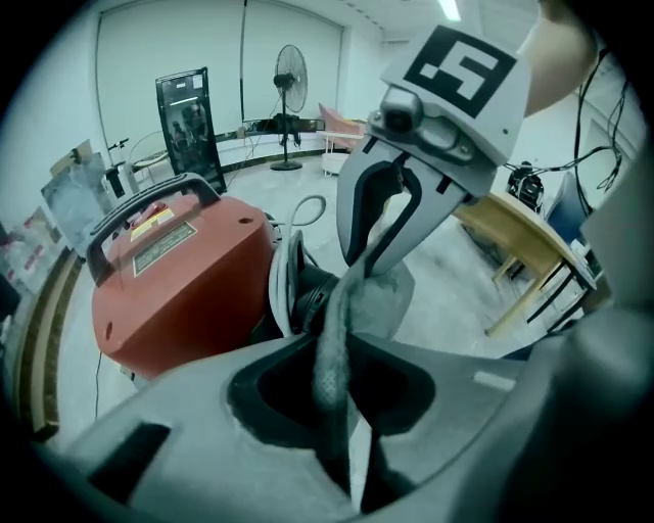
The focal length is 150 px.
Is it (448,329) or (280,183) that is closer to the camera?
(448,329)

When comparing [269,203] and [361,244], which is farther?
[269,203]

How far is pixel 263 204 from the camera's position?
1.05 metres

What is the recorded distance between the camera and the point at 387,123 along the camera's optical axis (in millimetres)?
87

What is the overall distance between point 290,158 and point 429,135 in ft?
8.79

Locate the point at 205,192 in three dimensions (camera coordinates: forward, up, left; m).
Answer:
(0.127, 0.066, 0.124)

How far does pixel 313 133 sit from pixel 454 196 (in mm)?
2959

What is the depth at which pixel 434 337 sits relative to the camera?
468 mm

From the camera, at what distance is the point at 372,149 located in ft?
0.36

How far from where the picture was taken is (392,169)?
113mm

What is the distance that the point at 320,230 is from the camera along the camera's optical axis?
865 millimetres

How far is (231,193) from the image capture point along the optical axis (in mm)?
1193

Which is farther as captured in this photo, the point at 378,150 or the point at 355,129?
the point at 355,129

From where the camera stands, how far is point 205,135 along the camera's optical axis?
81.2 centimetres

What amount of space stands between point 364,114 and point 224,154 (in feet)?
9.27

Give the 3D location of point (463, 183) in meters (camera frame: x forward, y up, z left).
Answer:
(0.079, 0.050, -0.094)

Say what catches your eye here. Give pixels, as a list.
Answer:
- red vacuum (184,276)
- fan (292,72)
- black inlet (307,296)
- grey dust bag (393,296)

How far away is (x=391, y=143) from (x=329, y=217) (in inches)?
35.04
